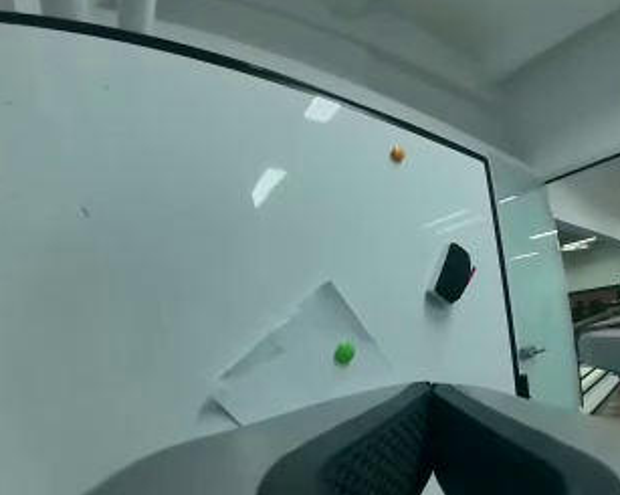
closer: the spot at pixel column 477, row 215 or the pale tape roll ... pale tape roll not visible
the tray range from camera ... no tray in view
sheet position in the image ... column 297, row 350
